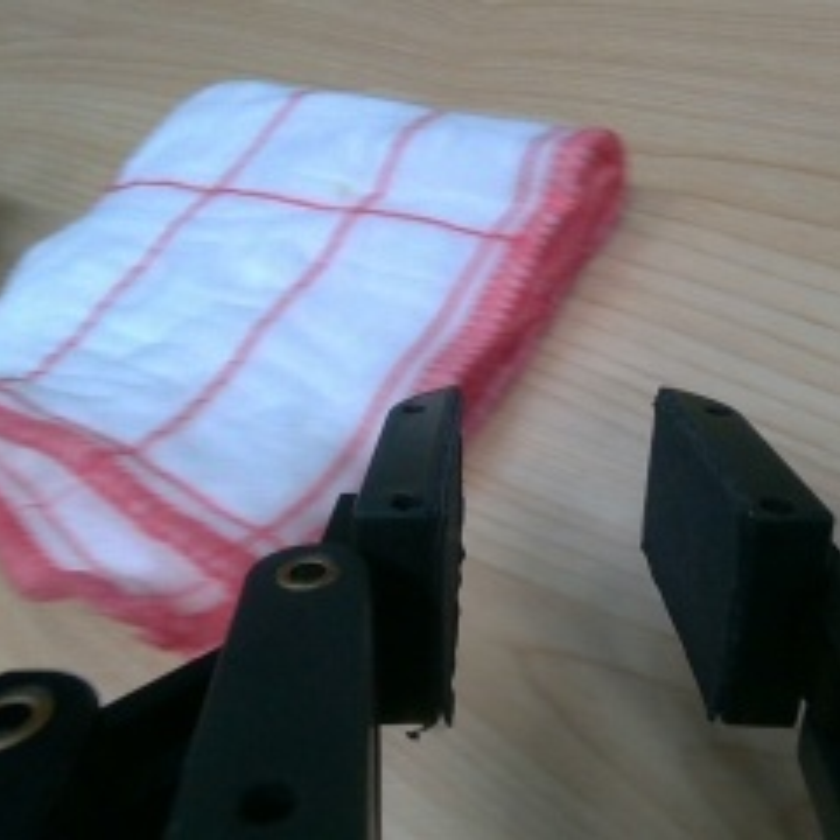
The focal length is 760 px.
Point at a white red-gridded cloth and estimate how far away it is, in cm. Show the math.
Pixel: (320, 260)
Edges: (2, 558), (488, 120)
Apparent size = sqrt((488 - 2)^2 + (558 - 120)^2) = 654 px
True size: about 13.6 cm
Distance from the camera = focal length * true size / apparent size = 760 * 13.6 / 654 = 15.8 cm
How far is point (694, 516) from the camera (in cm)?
8.3
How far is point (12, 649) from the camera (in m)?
0.158
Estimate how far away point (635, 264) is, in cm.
17.2
